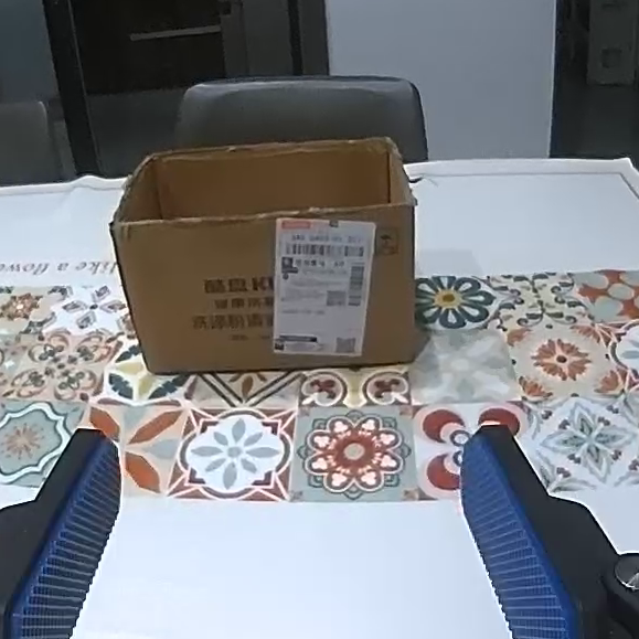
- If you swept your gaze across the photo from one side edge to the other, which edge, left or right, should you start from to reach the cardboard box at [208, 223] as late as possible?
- Right.
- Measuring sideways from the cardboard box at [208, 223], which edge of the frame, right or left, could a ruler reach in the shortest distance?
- Left.
